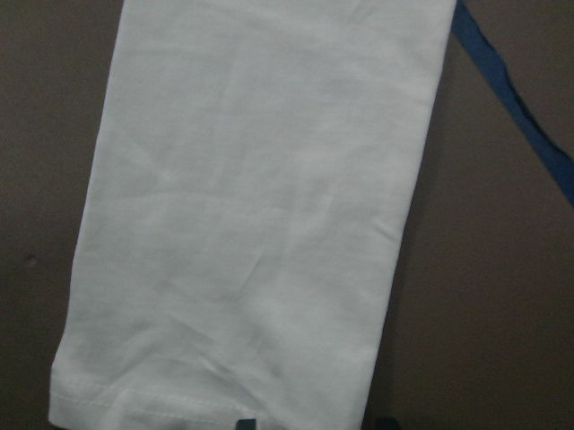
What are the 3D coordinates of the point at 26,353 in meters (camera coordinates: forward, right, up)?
(0.164, -0.103, -0.054)

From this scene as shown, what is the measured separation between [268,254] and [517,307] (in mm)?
95

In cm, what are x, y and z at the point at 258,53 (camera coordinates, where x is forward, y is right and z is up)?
(16.5, -1.1, 6.5)

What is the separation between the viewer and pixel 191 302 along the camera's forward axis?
161 millimetres

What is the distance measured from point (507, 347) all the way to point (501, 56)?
4.33 inches

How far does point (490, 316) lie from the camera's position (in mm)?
155

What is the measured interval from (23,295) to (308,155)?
0.413ft

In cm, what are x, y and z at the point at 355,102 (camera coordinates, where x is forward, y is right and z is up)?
(16.2, 2.6, 4.5)

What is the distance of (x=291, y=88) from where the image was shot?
164 millimetres

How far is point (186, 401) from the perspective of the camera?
0.16m

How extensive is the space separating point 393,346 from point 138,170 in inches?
4.72

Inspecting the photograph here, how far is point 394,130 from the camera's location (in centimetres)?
16.0

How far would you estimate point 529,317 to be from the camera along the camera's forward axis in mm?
154

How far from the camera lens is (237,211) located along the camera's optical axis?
0.533 ft

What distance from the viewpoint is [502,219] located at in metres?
0.16

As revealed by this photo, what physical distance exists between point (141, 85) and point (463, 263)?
144mm

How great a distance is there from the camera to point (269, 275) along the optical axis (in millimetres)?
160

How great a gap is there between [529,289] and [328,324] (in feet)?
0.25
